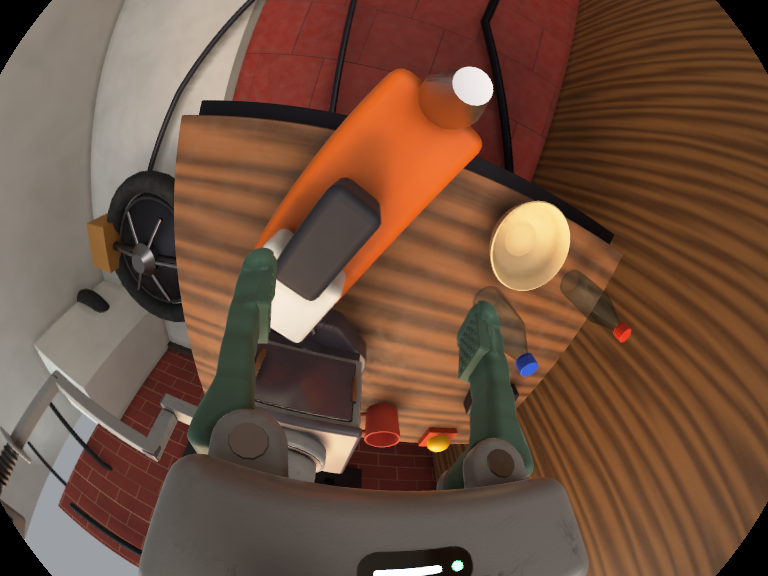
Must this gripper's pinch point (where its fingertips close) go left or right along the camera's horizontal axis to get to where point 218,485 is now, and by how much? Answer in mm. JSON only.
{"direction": "left", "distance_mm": 21}

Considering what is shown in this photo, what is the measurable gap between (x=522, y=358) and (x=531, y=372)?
0.026 meters

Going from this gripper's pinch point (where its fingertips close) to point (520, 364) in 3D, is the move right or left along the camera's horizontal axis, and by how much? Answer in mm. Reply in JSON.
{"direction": "right", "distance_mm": 186}

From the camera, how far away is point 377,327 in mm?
486

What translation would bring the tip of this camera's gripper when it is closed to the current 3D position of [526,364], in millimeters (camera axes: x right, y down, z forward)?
(191, 95, 166)

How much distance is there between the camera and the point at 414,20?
712mm

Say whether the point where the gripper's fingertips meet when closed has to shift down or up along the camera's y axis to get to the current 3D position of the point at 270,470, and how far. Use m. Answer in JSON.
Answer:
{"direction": "down", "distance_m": 0.032}

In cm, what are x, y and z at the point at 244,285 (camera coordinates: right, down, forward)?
(-5.6, -0.1, 9.6)

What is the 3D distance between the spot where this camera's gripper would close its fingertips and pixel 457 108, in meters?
0.180

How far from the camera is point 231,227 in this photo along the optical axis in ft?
1.245

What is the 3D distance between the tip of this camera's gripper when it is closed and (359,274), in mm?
203

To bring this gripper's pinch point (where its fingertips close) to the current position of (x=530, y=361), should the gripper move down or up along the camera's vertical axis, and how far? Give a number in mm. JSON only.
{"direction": "down", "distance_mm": 91}

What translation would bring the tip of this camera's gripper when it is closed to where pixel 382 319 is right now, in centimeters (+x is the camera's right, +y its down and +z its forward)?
(0.2, 5.2, 34.1)

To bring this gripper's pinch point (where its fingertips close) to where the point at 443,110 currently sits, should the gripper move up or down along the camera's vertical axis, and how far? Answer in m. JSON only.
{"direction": "up", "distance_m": 0.167}

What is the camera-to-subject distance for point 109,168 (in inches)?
34.56

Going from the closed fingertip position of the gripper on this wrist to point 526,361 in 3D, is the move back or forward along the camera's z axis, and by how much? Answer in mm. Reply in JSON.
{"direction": "forward", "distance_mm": 169}

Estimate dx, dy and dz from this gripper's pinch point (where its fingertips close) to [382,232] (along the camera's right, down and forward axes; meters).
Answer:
(0.003, -0.070, 0.168)

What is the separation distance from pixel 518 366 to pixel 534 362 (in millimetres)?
23

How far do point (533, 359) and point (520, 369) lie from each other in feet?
0.073

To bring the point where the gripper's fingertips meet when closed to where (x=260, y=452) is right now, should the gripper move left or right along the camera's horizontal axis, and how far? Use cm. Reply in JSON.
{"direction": "left", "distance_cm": 2.1}
